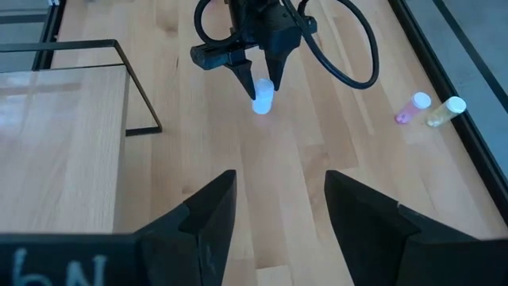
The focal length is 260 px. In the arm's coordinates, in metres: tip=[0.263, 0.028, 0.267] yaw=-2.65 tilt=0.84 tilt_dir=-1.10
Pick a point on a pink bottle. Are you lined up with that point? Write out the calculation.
Pink bottle: pixel (421, 102)
Going straight down, the gripper lands at: (254, 247)
Gap right in the image ≈ 0.259 m
Gap up in the image ≈ 0.207 m
Image right, in the arm's axes = (cos(yaw), sin(yaw)) = (cos(-2.65), sin(-2.65)) = (-0.882, -0.472)
Image up, in the arm's axes = (-sin(yaw), cos(yaw)) = (0.472, -0.882)
Move = gap right * image right + gap up * image up = 0.259 * (-0.882, -0.472) + 0.207 * (0.472, -0.882) = (-0.131, -0.305) m
Goal = tip + move = (0.263, 0.028) + (-0.131, -0.305) = (0.132, -0.277) m
Length of the move = sqrt((-0.131)^2 + (-0.305)^2) = 0.332 m
Lined up (within 0.02 m)? 0.332 >= 0.02, so no
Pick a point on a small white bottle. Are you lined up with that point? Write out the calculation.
Small white bottle: pixel (265, 87)
Going straight down, the gripper lands at: (254, 247)
Gap right in the image ≈ 0.014 m
Gap up in the image ≈ 0.224 m
Image right, in the arm's axes = (cos(yaw), sin(yaw)) = (cos(-2.65), sin(-2.65)) = (-0.882, -0.472)
Image up, in the arm's axes = (-sin(yaw), cos(yaw)) = (0.472, -0.882)
Move = gap right * image right + gap up * image up = 0.014 * (-0.882, -0.472) + 0.224 * (0.472, -0.882) = (0.093, -0.204) m
Goal = tip + move = (0.263, 0.028) + (0.093, -0.204) = (0.356, -0.176) m
Length of the move = sqrt(0.093^2 + (-0.204)^2) = 0.224 m
Lined up (within 0.02 m)? 0.224 >= 0.02, so no
